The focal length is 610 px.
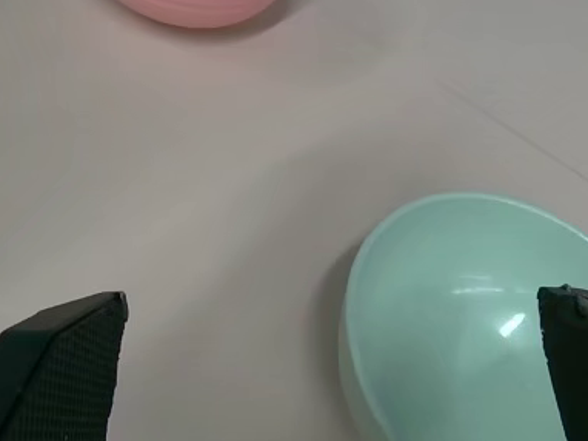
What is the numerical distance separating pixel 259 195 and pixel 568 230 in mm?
136

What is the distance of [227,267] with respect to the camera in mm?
256

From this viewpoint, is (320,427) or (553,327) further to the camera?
(320,427)

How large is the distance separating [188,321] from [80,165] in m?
0.090

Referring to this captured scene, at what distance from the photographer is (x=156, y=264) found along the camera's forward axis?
0.815 ft

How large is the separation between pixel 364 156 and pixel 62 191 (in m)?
0.153

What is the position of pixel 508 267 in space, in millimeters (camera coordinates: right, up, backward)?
(94, -21, -267)

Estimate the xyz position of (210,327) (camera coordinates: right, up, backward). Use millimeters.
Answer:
(-33, -42, -236)

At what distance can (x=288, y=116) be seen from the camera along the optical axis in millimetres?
327

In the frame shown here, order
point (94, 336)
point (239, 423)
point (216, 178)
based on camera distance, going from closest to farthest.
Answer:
point (94, 336), point (239, 423), point (216, 178)

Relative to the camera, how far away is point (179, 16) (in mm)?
323

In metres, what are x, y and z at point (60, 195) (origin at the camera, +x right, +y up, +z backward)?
(-0.100, 0.011, -0.257)

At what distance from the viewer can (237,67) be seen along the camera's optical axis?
0.338m

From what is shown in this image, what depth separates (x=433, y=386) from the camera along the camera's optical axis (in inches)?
9.45

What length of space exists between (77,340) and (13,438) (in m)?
0.020

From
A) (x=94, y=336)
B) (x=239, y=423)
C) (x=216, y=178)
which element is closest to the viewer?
(x=94, y=336)

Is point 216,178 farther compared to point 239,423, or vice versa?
point 216,178

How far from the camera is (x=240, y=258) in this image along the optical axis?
261 millimetres

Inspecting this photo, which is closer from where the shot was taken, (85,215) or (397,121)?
(85,215)

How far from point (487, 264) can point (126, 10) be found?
0.770ft

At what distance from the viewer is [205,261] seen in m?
0.256

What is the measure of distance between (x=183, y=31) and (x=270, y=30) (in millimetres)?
53

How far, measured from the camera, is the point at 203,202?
27.5 centimetres
